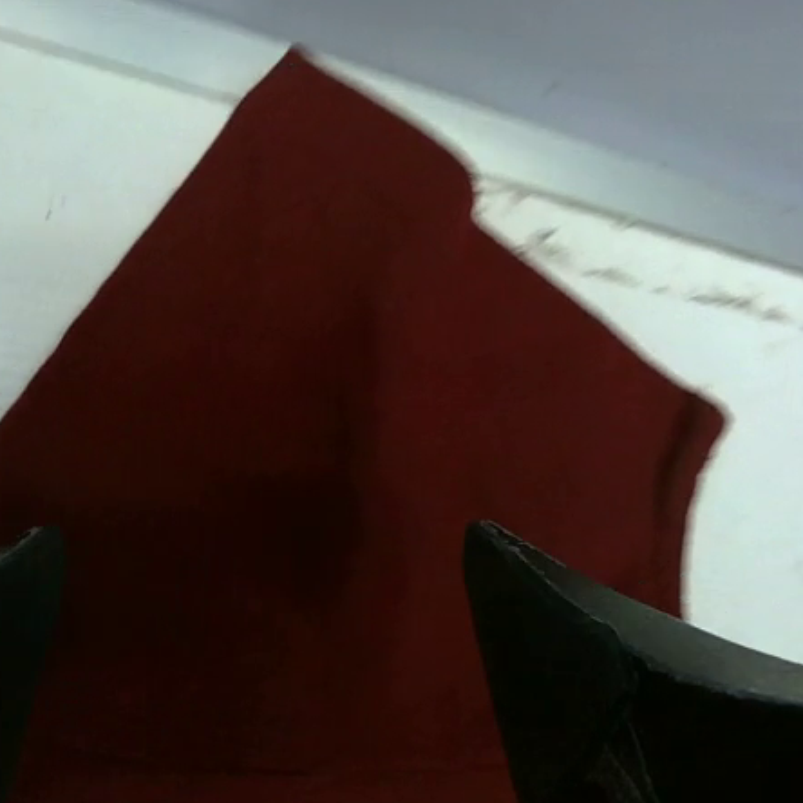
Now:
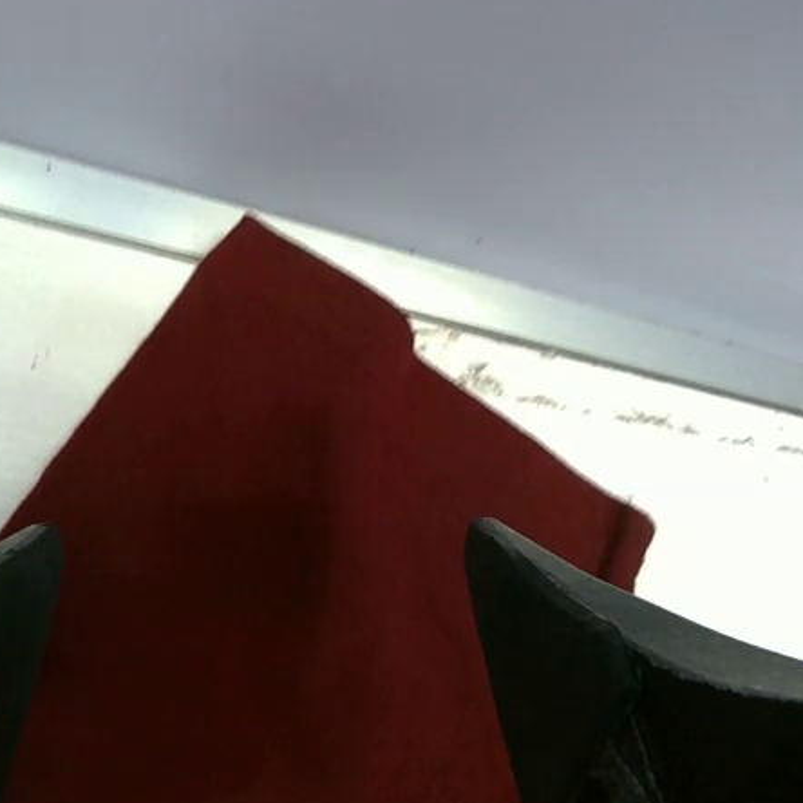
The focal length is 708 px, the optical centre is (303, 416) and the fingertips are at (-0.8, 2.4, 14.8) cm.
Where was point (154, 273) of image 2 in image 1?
[184, 115]
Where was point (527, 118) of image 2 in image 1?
out of view
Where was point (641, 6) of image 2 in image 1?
out of view
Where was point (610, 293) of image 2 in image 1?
[694, 161]
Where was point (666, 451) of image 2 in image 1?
[749, 336]
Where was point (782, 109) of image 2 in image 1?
out of view
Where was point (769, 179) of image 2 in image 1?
out of view
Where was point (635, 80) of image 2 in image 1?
out of view
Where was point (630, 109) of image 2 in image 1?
out of view
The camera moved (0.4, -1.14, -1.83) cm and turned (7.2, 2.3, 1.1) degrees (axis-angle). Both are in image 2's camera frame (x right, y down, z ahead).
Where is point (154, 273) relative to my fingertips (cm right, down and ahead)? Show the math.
Same point in image 1: (184, 115)
Lens distortion: small
Without the rotation = (184, 115) rotated by (-7.2, -2.3, -1.1) degrees = (156, 216)
Shift in y = 216 - 273 = -57 px
Pixels from centre = 216 - 416 = -200 px
Depth = (focal length · move down - pixels from centre · move ahead) / shift = (708 · (-1.14) - (-200) · (-1.83)) / (-57) = (-807.12 - 366) / (-57) = -1173.12 / (-57) = 20.6 cm
Right of the camera = (x - centre x) · depth / focal length = (154 - 303) · 20.6 / 708 = -4.3 cm
Down from the camera = (y - centre y) · depth / focal length = (273 - 416) · 20.6 / 708 = -4.2 cm
Offset = (right, down, depth) - fingertips = (-4.3, -4.2, 20.6) - (-0.8, 2.4, 14.8) = (-3.5, -6.6, 5.8) cm
If I closed now, would that point be between the fingertips? no
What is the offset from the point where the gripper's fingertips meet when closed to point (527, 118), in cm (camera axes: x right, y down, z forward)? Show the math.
Same point in image 1: out of view, so can't triangulate
Estimated depth ≈ 17.2 cm
Right of the camera = (x - centre x) · depth / focal length = (527 - 303) · 17.2 / 708 = 5.4 cm
Down from the camera = (y - centre y) · depth / focal length = (118 - 416) · 17.2 / 708 = -7.2 cm
Offset = (right, down, depth) - fingertips = (5.4, -7.2, 17.2) - (-0.8, 2.4, 14.8) = (6.2, -9.6, 2.4) cm
If I closed now, would that point be between the fingertips? no
